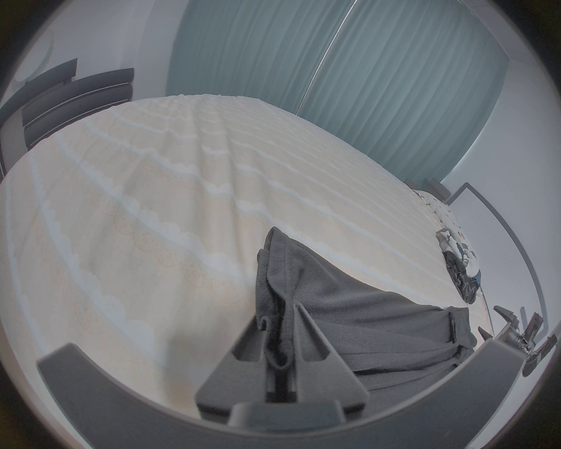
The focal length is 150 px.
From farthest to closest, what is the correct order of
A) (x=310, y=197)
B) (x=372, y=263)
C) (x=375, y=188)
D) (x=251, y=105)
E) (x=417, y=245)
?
(x=251, y=105)
(x=375, y=188)
(x=417, y=245)
(x=310, y=197)
(x=372, y=263)

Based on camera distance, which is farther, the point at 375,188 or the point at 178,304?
the point at 375,188

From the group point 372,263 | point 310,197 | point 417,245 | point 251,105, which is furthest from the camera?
point 251,105

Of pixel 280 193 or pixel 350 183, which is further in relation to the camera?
pixel 350 183

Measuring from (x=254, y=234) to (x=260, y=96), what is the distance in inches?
61.44

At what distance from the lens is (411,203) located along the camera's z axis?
63.0 centimetres

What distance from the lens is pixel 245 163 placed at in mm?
223

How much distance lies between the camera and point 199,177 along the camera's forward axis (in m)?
0.164

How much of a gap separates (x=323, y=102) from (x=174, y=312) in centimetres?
156.4

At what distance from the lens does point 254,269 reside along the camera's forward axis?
0.123 meters

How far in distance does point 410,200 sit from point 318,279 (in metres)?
0.860

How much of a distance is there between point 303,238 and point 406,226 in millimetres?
386

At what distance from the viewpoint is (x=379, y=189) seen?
1.557ft

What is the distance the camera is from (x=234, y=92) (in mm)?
1141

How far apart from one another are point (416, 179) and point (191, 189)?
6.441ft

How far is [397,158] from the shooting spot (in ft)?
3.897

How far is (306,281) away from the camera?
12.6 centimetres

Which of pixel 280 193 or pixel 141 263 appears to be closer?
pixel 141 263

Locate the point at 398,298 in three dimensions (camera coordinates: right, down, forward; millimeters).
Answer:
(146, 91, 147)

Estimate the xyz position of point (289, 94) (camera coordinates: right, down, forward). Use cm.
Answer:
(8.1, -115.1, 108.1)

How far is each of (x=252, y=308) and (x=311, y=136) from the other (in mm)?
676

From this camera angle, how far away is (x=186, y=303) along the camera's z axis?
85 mm

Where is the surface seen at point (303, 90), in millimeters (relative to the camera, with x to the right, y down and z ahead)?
(203, -1161, 1033)
